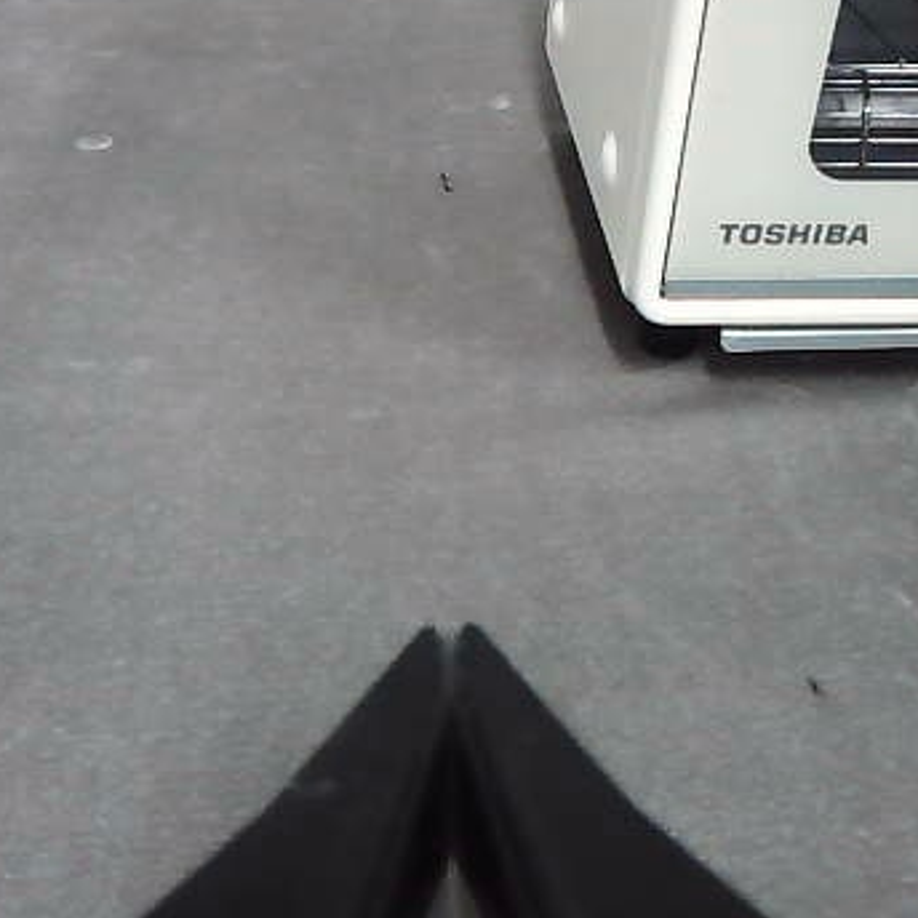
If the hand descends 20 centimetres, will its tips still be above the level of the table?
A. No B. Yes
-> A. No
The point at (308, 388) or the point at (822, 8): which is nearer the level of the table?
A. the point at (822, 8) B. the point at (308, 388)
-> B. the point at (308, 388)
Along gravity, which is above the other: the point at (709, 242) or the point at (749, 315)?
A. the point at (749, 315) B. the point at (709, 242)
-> B. the point at (709, 242)
